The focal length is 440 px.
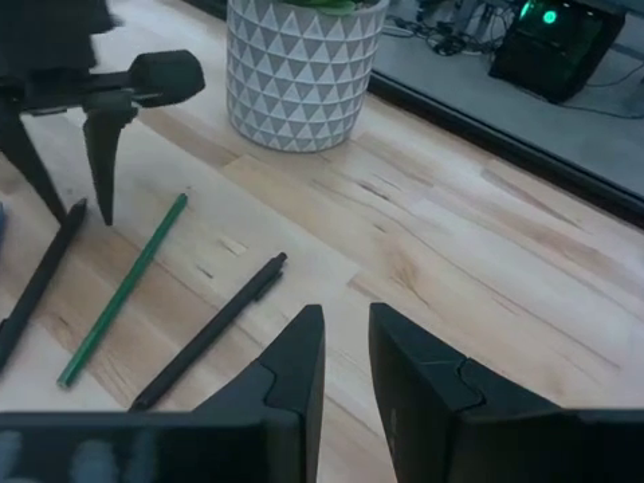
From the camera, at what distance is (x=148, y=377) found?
24.3 cm

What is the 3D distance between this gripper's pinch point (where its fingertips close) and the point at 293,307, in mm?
186

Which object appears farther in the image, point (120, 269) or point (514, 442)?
point (120, 269)

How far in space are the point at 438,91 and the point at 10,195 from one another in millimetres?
2463

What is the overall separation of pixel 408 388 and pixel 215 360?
0.664 feet

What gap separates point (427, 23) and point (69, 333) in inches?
132.68

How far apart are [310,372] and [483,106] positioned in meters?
2.622

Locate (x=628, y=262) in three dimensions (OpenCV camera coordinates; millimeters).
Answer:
(263, 18, 382)

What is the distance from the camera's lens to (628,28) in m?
2.622

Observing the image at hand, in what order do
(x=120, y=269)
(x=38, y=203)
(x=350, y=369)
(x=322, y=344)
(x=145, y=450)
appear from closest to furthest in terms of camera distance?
(x=145, y=450) < (x=322, y=344) < (x=350, y=369) < (x=120, y=269) < (x=38, y=203)

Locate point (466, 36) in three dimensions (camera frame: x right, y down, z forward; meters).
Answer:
(0.980, -1.397, 3.003)

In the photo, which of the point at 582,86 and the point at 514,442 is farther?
the point at 582,86

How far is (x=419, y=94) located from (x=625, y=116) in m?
2.772

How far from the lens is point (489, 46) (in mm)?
2918

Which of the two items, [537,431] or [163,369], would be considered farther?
[163,369]

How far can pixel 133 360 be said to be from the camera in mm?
248

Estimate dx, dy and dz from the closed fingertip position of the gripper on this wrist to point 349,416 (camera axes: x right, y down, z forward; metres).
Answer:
(0.009, 0.081, 0.139)

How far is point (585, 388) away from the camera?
0.945 feet

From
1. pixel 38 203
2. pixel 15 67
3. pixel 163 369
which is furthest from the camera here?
pixel 38 203

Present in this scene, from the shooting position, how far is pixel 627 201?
42.1 cm

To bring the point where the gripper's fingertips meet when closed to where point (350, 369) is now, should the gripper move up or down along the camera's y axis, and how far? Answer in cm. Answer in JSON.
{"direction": "down", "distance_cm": 6.0}

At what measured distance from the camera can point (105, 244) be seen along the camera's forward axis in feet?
0.984

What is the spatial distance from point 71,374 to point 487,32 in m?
3.431

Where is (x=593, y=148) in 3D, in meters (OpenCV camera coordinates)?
(1.401, -0.482, 2.295)

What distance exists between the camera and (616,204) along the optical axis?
0.424 metres

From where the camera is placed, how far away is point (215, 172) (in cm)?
37.2

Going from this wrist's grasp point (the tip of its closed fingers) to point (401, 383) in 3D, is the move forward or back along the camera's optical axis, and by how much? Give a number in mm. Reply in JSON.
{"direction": "back", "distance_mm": 30}
